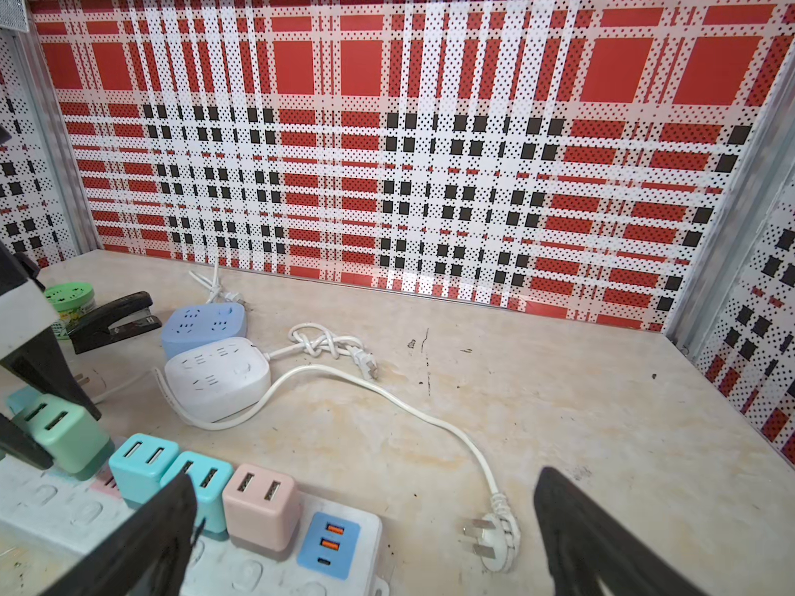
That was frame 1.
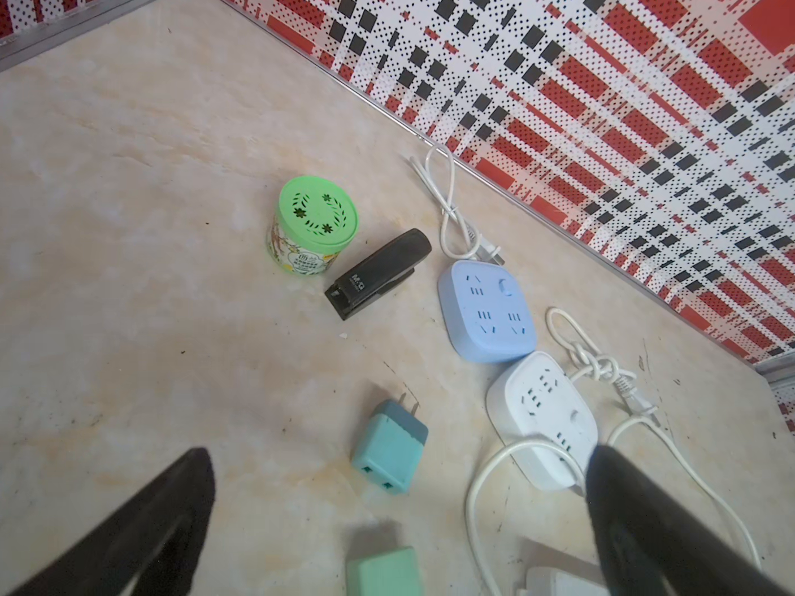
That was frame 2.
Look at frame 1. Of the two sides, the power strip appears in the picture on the left.
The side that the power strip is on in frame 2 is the right.
